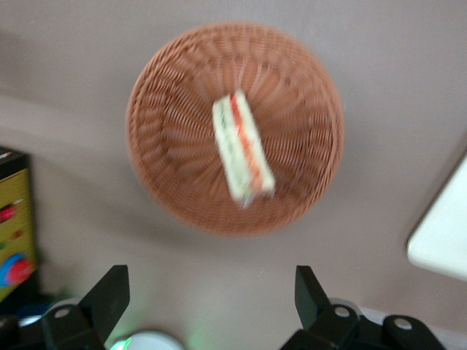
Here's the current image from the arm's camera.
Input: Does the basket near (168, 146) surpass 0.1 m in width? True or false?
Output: true
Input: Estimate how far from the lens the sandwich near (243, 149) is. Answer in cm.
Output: approximately 34.1 cm
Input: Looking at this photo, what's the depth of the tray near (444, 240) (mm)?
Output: approximately 463 mm
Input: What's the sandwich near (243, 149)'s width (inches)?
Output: approximately 2.0 in
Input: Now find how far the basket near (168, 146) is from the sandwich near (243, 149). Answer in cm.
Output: approximately 15.2 cm
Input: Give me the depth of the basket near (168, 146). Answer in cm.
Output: approximately 44.0 cm
